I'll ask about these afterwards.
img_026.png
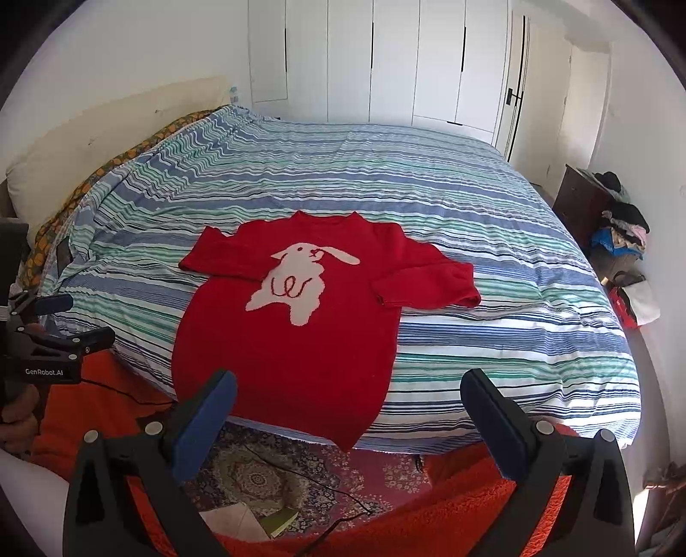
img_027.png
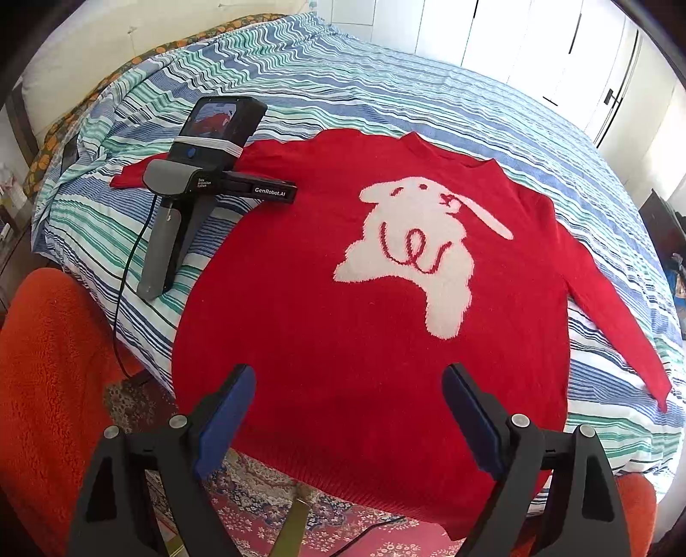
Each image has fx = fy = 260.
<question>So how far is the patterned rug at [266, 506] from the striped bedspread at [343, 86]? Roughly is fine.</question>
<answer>1054 millimeters</answer>
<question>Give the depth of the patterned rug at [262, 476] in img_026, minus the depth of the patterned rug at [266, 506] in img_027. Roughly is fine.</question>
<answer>136 millimeters</answer>
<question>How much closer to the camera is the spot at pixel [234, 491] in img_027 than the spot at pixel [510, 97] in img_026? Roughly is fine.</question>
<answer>1243 millimeters</answer>
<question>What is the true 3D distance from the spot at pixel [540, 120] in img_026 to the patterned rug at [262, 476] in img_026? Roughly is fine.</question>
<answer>3544 millimeters</answer>
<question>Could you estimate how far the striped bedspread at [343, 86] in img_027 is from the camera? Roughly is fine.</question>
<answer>517 millimeters</answer>
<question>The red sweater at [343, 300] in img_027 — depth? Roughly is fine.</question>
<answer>202 millimeters</answer>
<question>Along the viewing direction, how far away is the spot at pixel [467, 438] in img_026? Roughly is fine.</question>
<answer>281 millimeters</answer>
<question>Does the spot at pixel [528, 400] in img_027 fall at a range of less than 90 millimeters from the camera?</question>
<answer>No</answer>
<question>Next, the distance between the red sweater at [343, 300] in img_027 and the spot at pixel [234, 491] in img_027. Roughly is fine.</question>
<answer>612 millimeters</answer>
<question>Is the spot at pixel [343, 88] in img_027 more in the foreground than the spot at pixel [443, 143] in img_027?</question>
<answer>No</answer>
